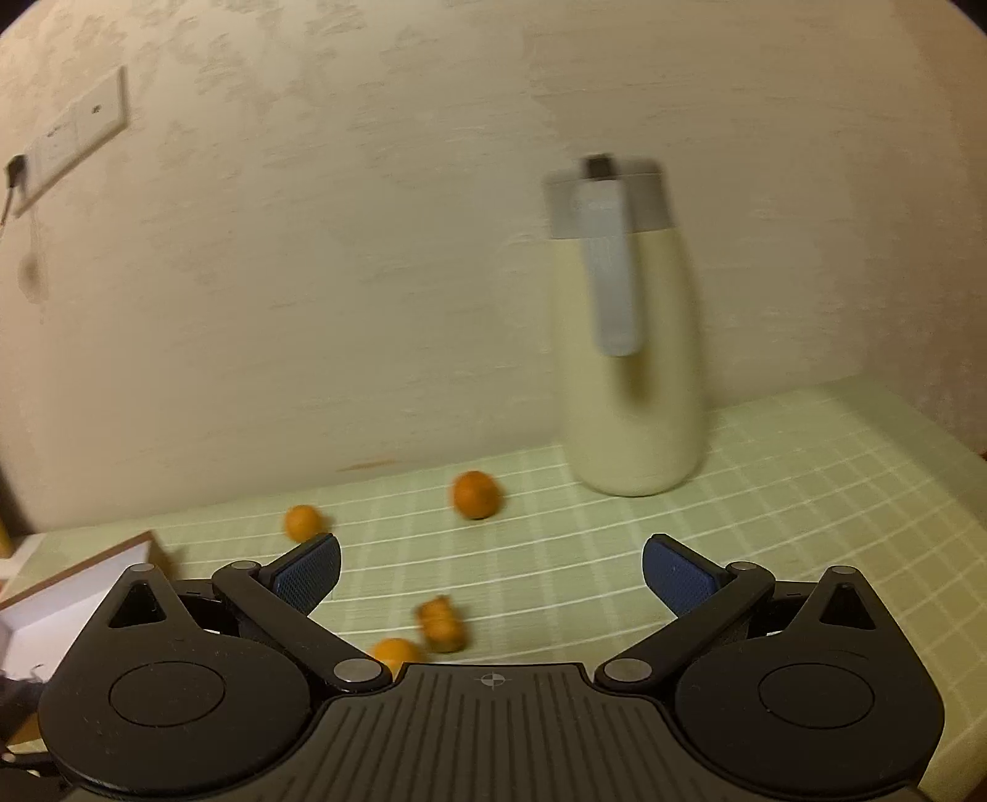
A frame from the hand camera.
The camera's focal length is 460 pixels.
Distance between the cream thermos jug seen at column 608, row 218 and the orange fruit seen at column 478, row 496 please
about 0.244m

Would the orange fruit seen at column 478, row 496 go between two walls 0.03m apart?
no

